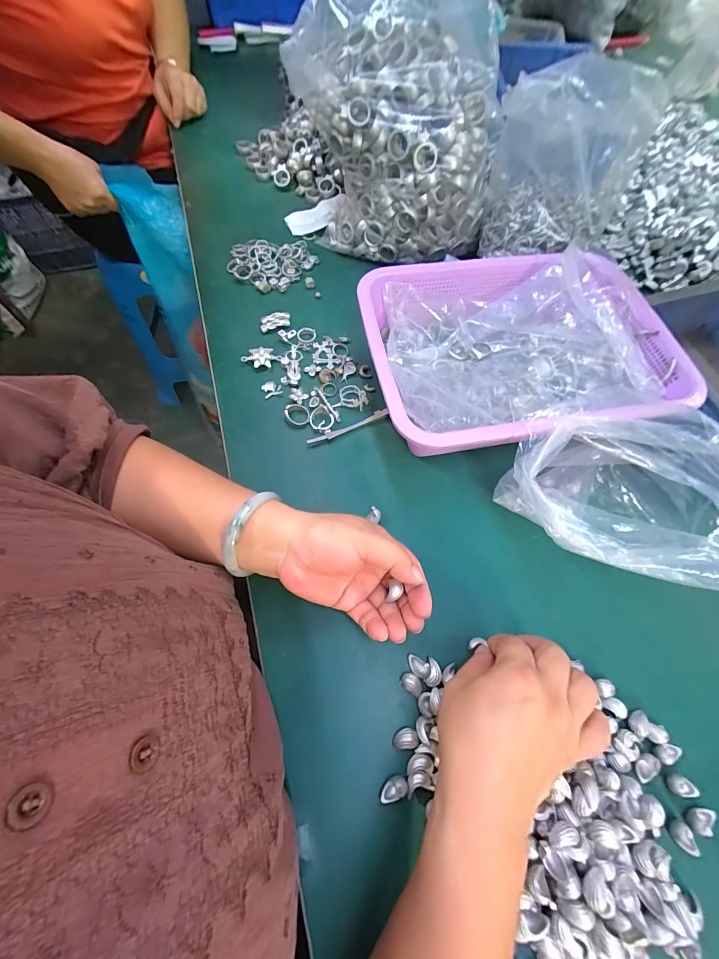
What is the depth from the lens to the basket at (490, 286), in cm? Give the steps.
Edge pixels: (378, 385), (674, 336)
Actual size across the line of sight ≈ 32.0 cm
Apparent size = √((674 - 378)² + (385 - 336)²) = 300 px
Focal length ≈ 350 px
Distance = focal length · actual size / apparent size = 350 · 32.0 / 300 = 37.3 cm
